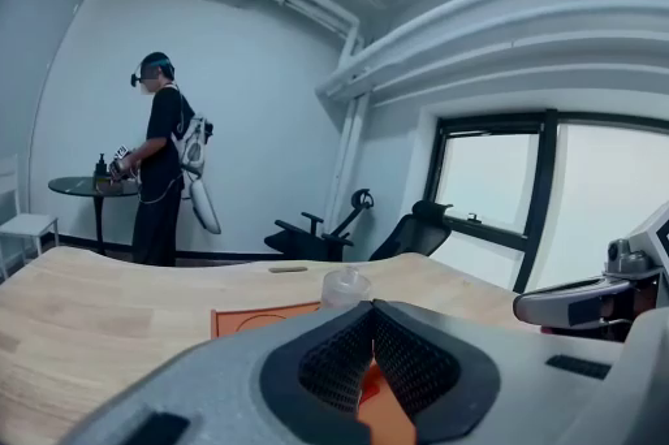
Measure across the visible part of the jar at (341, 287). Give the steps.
Actual size ≈ 6.3 cm
Endpoints: (322, 287), (370, 287)
Size in pixels = 370 − 322 = 48 px
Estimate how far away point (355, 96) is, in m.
1.900
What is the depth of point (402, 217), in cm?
150.1
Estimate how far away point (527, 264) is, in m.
0.974
